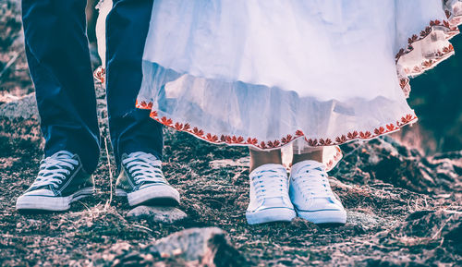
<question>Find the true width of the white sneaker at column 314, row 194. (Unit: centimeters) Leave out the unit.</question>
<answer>8</answer>
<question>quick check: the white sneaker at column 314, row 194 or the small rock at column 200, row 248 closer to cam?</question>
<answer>small rock</answer>
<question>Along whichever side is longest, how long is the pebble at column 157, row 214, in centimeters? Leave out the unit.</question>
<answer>12</answer>
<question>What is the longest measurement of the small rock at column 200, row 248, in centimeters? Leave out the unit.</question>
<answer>16</answer>
